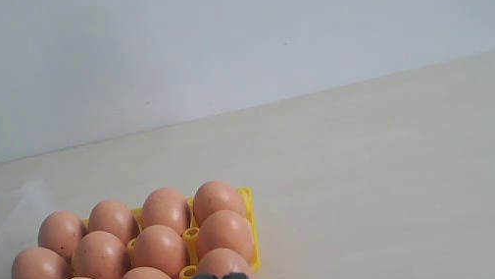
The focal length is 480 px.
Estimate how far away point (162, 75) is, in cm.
67.3
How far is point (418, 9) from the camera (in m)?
0.633
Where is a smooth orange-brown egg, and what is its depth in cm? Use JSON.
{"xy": [159, 248], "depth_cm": 34.9}
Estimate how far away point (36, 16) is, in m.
0.623
